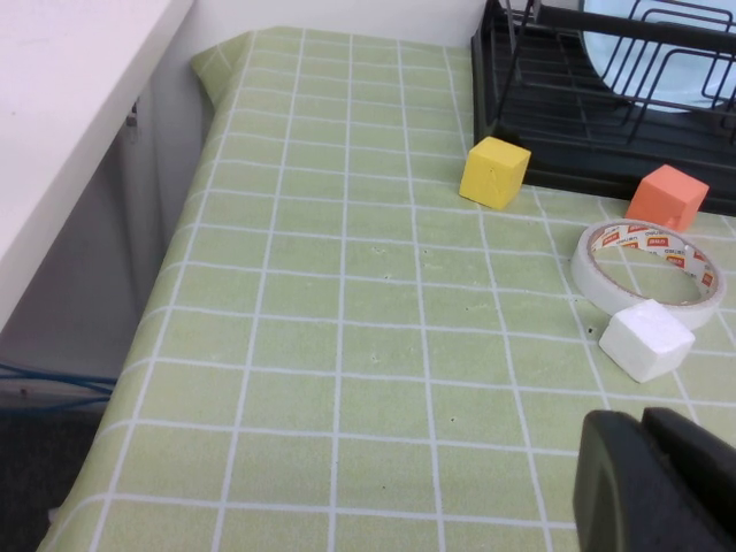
How long would a straight line from pixel (419, 495) to pixel (33, 450) be? (Unit: m) Use a full sentence.
=> The distance separating pixel (419, 495) and pixel (33, 450) is roughly 1.043 m.
distance from pixel (405, 514) to pixel (275, 131)? (Unit: m) Use a full sentence.
=> Pixel (405, 514) and pixel (275, 131) sit about 0.362 m from each other.
Tell me the distance between the camera and pixel (275, 131). (Unit: m) Use a full sentence.
=> By my estimate, pixel (275, 131) is 0.580 m from the camera.
In three-dimensional space, how far apart are pixel (369, 200) and pixel (459, 450)? (Unit: m) Use a full sentence.
=> The real-world distance between pixel (369, 200) and pixel (459, 450) is approximately 0.225 m.
Check whether pixel (405, 514) lies at a greater depth than pixel (101, 345). True or false?
=> false
Find the depth of pixel (369, 200). (Unit: m) Use a full sentence.
=> Looking through the camera, pixel (369, 200) is about 0.514 m away.
